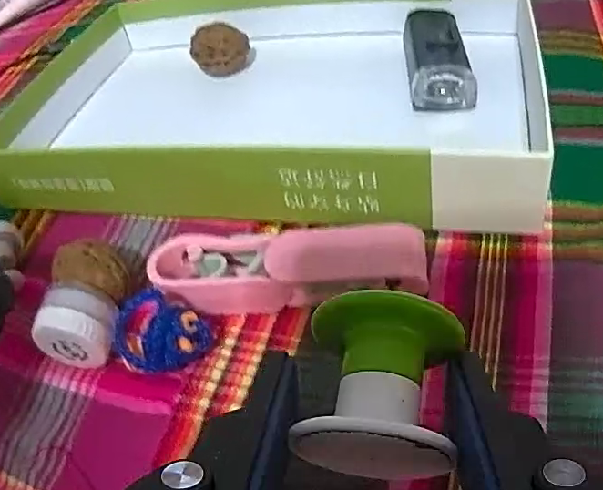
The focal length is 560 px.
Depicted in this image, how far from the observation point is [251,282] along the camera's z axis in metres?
0.17

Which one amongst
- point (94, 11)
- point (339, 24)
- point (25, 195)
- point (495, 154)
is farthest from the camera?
point (94, 11)

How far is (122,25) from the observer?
321 millimetres

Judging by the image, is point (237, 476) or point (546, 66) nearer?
point (237, 476)

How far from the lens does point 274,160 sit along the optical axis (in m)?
0.18

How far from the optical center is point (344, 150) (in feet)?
0.56

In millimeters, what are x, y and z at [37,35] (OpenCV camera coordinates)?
(-226, -171, 412)

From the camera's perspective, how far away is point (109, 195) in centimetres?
21.8

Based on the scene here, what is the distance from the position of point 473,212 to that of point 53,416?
155 mm

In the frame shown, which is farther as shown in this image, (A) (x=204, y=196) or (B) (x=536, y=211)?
(A) (x=204, y=196)

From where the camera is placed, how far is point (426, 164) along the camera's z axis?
0.17 metres

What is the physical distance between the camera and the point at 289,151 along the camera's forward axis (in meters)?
0.18

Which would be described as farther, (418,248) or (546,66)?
(546,66)

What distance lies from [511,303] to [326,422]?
8.9cm

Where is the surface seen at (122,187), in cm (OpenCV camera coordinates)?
(-7.0, -2.2, 21.1)

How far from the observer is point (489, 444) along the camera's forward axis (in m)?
0.08

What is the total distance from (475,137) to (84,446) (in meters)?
0.18

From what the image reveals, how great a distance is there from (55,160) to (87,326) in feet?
0.26

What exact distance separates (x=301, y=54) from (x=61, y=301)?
0.18 meters

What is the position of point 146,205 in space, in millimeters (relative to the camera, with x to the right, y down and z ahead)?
(-62, -15, 216)

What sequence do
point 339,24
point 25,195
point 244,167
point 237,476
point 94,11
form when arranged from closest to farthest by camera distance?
1. point 237,476
2. point 244,167
3. point 25,195
4. point 339,24
5. point 94,11

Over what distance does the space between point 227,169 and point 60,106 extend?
14.7cm

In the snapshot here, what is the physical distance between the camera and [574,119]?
0.21 metres
